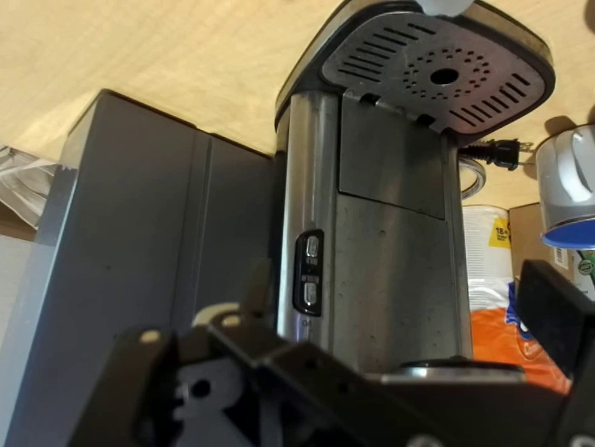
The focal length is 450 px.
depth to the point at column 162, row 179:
394mm
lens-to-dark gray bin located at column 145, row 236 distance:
370mm
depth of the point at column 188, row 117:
419mm
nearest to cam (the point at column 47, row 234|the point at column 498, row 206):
The point at column 47, row 234
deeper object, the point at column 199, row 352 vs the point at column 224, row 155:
The point at column 224, row 155
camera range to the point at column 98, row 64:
354mm
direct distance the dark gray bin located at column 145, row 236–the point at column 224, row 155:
119mm
